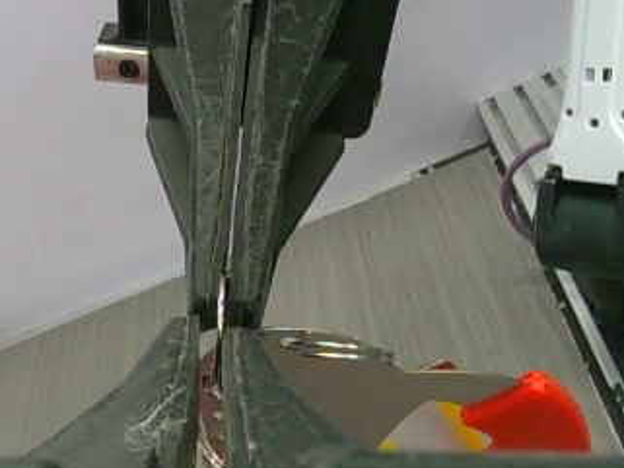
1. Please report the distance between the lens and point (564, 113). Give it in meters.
Depth: 0.509 m.
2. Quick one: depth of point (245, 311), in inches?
Around 5.8 in.
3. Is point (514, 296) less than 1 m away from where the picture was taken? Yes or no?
Yes
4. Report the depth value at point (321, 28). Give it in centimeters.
Close to 15.3 cm.
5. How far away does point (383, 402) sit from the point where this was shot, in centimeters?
16.8 cm or so.
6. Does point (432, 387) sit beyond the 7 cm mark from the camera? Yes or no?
Yes
